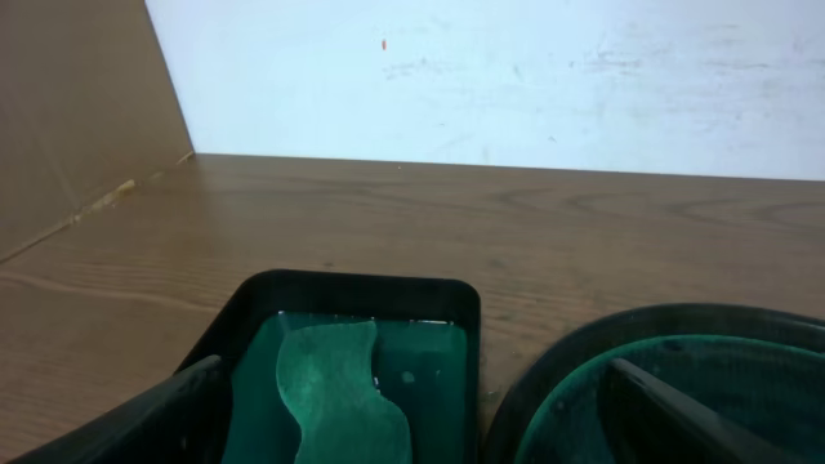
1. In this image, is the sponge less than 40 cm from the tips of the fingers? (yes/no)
Yes
